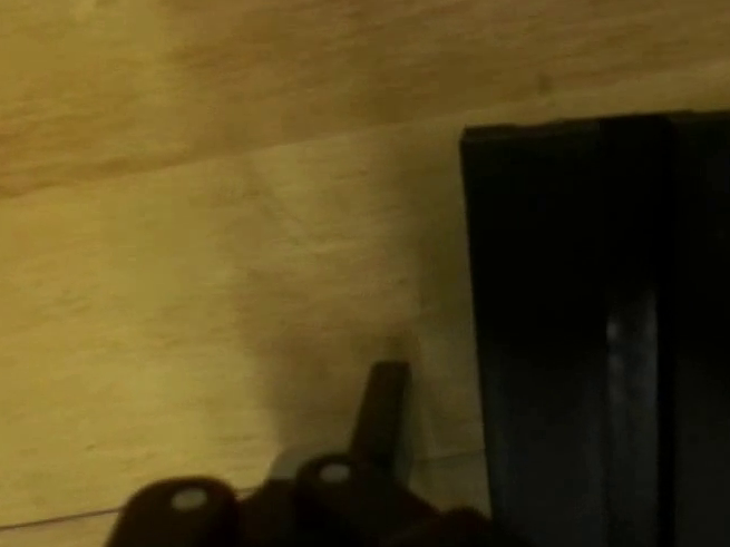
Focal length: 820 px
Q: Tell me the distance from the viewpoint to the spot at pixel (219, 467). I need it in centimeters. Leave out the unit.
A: 19.4
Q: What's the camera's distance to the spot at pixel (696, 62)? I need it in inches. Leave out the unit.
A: 5.7
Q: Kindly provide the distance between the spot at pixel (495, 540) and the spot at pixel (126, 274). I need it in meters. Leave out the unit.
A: 0.114
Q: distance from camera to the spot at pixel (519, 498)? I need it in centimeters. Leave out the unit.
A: 16.3
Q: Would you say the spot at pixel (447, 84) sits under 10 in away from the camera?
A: Yes
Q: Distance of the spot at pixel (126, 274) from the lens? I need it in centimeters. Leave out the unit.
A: 18.1
